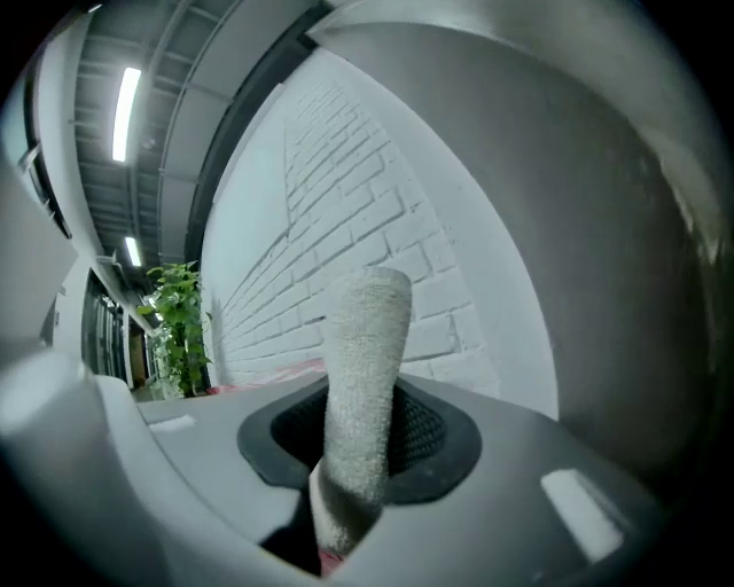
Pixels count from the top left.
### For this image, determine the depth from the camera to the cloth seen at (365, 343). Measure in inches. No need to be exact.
around 3 inches

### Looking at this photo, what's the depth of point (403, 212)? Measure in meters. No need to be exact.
around 0.30 meters

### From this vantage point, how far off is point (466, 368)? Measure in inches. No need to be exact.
around 9 inches

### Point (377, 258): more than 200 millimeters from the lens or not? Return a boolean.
true

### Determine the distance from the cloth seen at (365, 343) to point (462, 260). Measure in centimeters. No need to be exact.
around 21 centimeters

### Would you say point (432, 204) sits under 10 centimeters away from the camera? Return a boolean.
false

